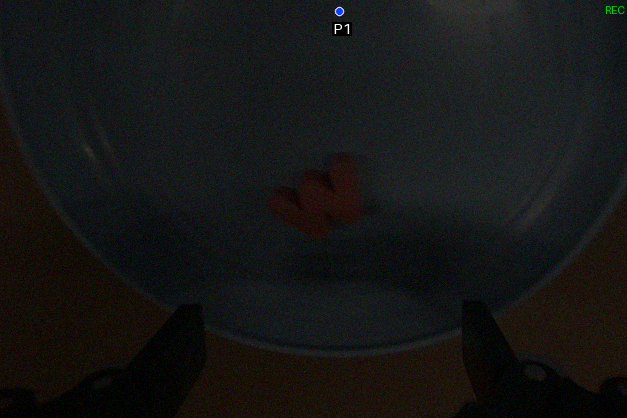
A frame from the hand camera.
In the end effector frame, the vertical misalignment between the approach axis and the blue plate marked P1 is 0.11 m up.
